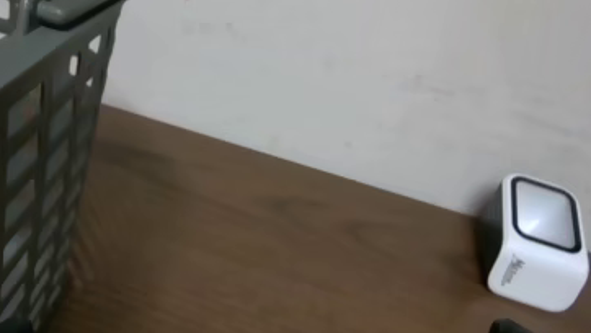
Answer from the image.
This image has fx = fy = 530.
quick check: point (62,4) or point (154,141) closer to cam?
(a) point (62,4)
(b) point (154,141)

(a) point (62,4)

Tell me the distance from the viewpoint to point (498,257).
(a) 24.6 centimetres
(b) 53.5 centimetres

(b) 53.5 centimetres

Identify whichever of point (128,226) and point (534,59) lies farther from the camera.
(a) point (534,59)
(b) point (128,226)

(a) point (534,59)

